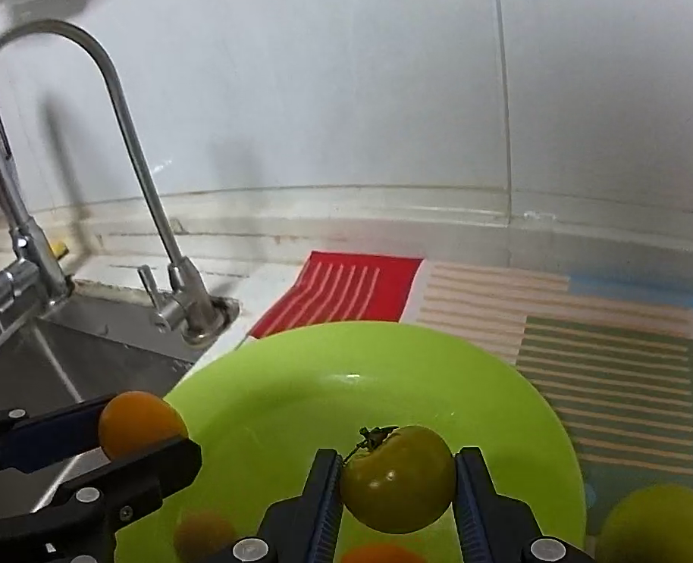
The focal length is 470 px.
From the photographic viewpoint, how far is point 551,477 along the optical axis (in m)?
0.16

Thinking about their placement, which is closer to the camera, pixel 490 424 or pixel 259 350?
pixel 490 424

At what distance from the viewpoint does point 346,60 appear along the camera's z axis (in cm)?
28.8

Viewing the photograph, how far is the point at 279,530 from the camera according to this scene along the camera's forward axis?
7.9 centimetres

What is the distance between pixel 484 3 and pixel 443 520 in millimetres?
269

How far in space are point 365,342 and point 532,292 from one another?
11.1cm

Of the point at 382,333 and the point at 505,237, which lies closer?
the point at 382,333

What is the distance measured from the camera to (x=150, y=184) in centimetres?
29.7

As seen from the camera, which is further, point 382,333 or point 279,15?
point 279,15

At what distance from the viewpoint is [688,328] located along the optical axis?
0.22m

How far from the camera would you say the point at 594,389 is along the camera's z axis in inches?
8.33

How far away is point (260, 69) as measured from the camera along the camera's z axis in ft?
1.04

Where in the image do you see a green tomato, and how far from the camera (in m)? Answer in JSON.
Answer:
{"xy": [396, 488], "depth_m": 0.096}

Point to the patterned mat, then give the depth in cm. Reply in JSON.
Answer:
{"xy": [618, 345], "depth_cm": 22.9}

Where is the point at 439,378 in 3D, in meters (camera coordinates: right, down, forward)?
(0.046, 0.048, 0.224)

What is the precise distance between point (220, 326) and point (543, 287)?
237 millimetres

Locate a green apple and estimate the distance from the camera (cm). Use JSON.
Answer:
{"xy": [665, 531], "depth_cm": 10.4}

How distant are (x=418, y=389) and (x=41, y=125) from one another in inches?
22.04

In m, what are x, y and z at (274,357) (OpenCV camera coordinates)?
(-0.041, 0.042, 0.259)

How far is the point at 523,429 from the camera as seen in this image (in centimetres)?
18.4
